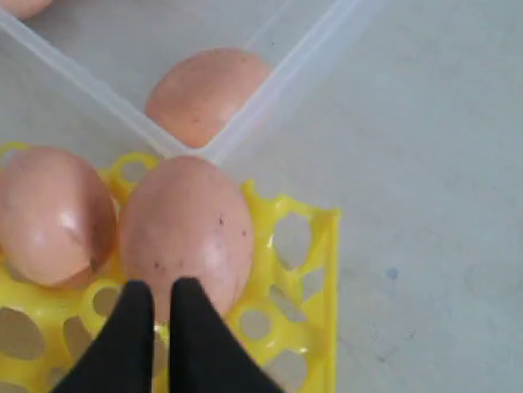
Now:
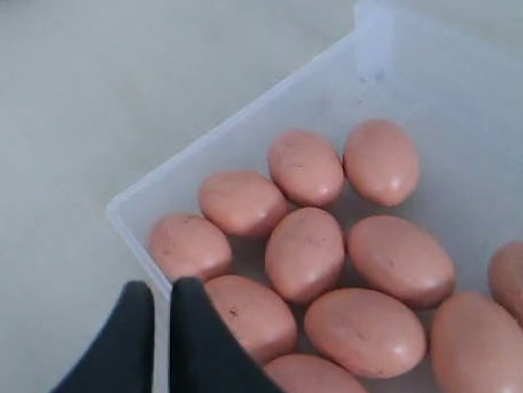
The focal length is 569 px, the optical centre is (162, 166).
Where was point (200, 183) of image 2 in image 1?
out of view
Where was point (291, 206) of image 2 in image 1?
out of view
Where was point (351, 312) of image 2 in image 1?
out of view
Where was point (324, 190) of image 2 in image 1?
out of view
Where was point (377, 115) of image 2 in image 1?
out of view
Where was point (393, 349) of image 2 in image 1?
out of view
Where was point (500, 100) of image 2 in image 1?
out of view
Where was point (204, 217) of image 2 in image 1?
out of view
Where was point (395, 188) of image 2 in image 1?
out of view
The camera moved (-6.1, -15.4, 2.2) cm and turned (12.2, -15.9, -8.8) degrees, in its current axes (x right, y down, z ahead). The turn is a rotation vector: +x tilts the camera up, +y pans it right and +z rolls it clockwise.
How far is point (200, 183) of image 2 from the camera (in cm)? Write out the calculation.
Match in image 1: out of view, so can't triangulate
Depth ≈ 37.5 cm
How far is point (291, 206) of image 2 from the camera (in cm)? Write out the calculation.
Match in image 1: out of view, so can't triangulate
Depth ≈ 35.5 cm
